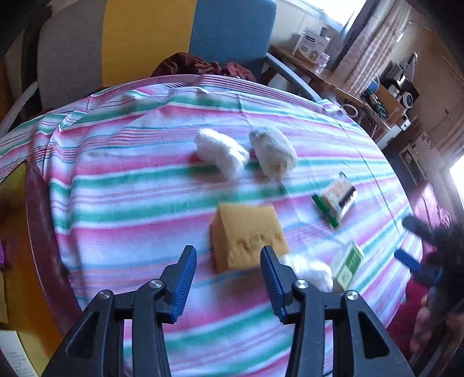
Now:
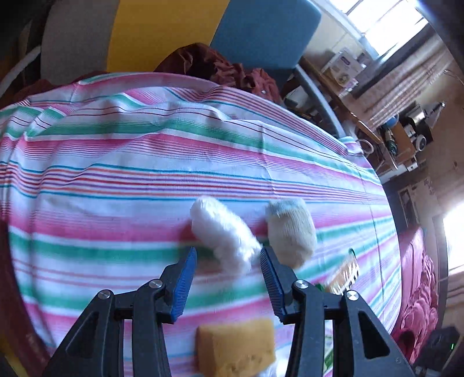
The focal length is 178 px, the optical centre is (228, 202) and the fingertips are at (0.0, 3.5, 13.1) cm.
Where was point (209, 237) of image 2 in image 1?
[210, 152]
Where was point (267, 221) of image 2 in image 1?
[253, 147]
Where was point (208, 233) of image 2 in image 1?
[208, 149]
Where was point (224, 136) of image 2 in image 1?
[211, 103]
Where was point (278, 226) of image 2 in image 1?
[259, 143]
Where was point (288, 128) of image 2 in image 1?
[261, 95]
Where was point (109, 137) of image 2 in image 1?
[130, 115]
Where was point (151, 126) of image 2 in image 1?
[159, 103]
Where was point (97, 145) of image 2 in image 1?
[122, 120]
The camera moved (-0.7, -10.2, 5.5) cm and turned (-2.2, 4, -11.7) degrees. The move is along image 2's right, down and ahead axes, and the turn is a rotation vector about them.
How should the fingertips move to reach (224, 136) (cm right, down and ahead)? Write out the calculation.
In image 1: (211, 103)
Lens distortion: too large to triangulate
Depth by eye ≈ 20.5 cm
Right of the camera ≈ -0.5 cm
Down from the camera ≈ -7.9 cm
From the fingertips = (right, down, depth) - fingertips = (-0.5, -7.9, 20.5) - (0.0, 3.5, 13.1) = (-0.5, -11.4, 7.4) cm
Would closing now pinch that exact spot? no
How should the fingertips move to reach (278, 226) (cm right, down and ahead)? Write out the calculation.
In image 1: (259, 143)
Lens distortion: small
Without the rotation = (259, 143) rotated by (2.2, -4, 11.7) degrees = (259, 142)
Shift in y = 142 - 226 = -84 px
Pixels from centre = 142 - 202 = -60 px
Depth = (focal length × move down - pixels from centre × move ahead) / shift = (178 × (-10.2) - (-60) × 5.5) / (-84) = (-1815.6 - (-330)) / (-84) = -1485.6 / (-84) = 17.7 cm
Right of the camera ≈ 5.1 cm
Down from the camera ≈ 2.5 cm
From the fingertips = (right, down, depth) - fingertips = (5.1, 2.5, 17.7) - (0.0, 3.5, 13.1) = (5.1, -1.0, 4.6) cm
Would closing now pinch that exact spot? no
